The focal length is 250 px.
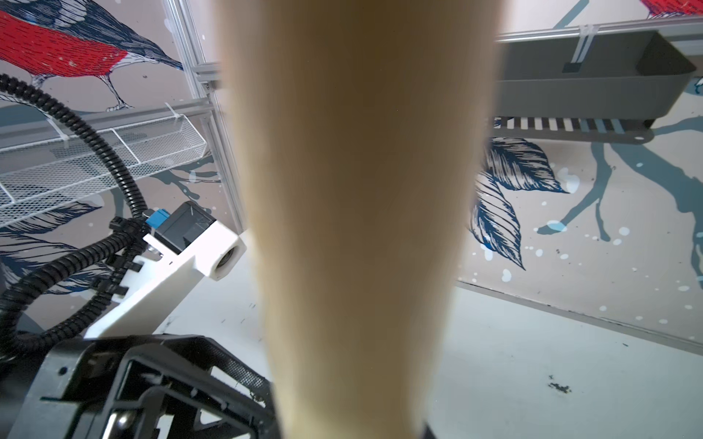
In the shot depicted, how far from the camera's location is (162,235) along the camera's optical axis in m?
0.160

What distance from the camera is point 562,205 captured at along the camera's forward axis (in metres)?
0.430

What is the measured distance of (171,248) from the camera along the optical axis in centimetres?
16.0

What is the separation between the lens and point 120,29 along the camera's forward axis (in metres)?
0.494

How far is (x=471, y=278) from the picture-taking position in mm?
564

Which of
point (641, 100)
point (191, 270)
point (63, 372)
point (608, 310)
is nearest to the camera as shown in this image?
point (63, 372)

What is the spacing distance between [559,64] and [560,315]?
0.410 m

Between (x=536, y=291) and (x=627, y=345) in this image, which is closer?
(x=627, y=345)

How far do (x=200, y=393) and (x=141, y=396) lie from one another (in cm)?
2.3

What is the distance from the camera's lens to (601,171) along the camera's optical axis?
38.7cm

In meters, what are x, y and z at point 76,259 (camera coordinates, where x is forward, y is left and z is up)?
(0.132, 0.147, -0.021)

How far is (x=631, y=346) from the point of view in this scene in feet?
1.349

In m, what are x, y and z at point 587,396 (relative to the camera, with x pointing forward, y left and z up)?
(0.358, -0.345, -0.243)

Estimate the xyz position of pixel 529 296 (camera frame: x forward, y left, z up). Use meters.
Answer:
(0.520, -0.380, -0.158)

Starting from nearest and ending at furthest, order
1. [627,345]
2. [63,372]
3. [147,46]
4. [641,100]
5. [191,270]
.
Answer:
[63,372], [191,270], [641,100], [627,345], [147,46]

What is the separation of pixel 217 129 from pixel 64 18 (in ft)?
0.983

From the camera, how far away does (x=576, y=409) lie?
34.4 cm

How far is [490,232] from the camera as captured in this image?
50.5 centimetres

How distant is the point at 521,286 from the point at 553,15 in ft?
1.459

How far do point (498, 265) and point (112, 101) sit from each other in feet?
2.826

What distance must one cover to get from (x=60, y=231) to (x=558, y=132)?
0.814 metres

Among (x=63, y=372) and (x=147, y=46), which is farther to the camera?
(x=147, y=46)

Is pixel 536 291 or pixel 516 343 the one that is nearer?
pixel 516 343
